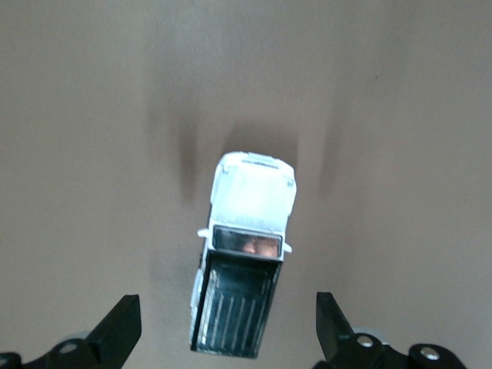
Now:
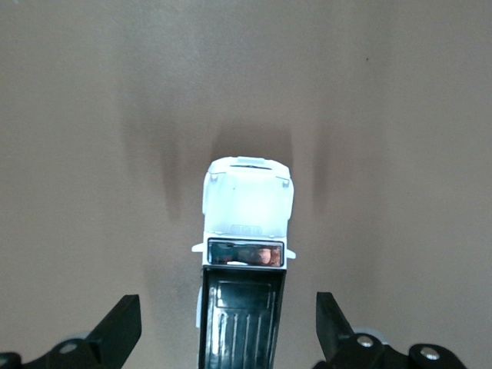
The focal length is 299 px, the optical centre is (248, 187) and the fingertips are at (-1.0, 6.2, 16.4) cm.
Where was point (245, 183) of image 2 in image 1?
[253, 178]
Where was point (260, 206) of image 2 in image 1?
[265, 200]
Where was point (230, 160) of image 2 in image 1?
[241, 155]
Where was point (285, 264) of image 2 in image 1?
[282, 255]
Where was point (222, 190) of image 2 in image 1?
[232, 182]
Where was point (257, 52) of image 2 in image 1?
[277, 58]
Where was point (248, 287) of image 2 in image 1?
[247, 273]
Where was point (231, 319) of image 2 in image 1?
[227, 301]
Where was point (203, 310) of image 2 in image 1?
[202, 289]
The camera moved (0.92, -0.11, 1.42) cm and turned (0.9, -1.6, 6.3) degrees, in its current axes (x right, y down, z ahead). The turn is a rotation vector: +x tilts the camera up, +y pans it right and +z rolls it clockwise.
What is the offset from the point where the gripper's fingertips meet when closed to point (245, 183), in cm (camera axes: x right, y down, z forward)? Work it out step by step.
Match in image 1: (253, 178)
Lens distortion: small
Without the rotation = (253, 178) rotated by (-0.9, 1.6, -6.3) degrees = (261, 182)
Parallax in x = 261 - 245 = 16 px
Pixels from centre = 261 - 248 = 13 px
Depth = (focal length * move right - pixels from centre * move ahead) / parallax = (299 * 0.92 - 13 * 1.42) / 16 = (275.08 - 18.46) / 16 = 256.62 / 16 = 16.0 cm
Right of the camera = (x - centre x) * depth / focal length = (245 - 248) * 16.0 / 299 = -0.2 cm
Down from the camera = (y - centre y) * depth / focal length = (183 - 187) * 16.0 / 299 = -0.2 cm
From the fingertips = (right, down, depth) - fingertips = (-0.2, -0.2, 16.0) - (-1.0, 6.2, 16.4) = (0.8, -6.4, -0.4) cm
If I closed now, would that point be between the fingertips? no
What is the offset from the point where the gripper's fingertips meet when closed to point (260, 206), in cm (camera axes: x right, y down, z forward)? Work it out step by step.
Match in image 1: (265, 200)
Lens distortion: small
Without the rotation = (265, 200) rotated by (-0.9, 1.6, -6.3) degrees = (275, 202)
Parallax in x = 275 - 260 = 15 px
Pixels from centre = 275 - 248 = 27 px
Depth = (focal length * move right - pixels from centre * move ahead) / parallax = (299 * 0.92 - 27 * 1.42) / 15 = (275.08 - 38.34) / 15 = 236.74 / 15 = 15.8 cm
Right of the camera = (x - centre x) * depth / focal length = (260 - 248) * 15.8 / 299 = 0.6 cm
Down from the camera = (y - centre y) * depth / focal length = (206 - 187) * 15.8 / 299 = 1.0 cm
From the fingertips = (right, down, depth) - fingertips = (0.6, 1.0, 15.8) - (-1.0, 6.2, 16.4) = (1.6, -5.2, -0.6) cm
If I closed now, would that point be between the fingertips? no
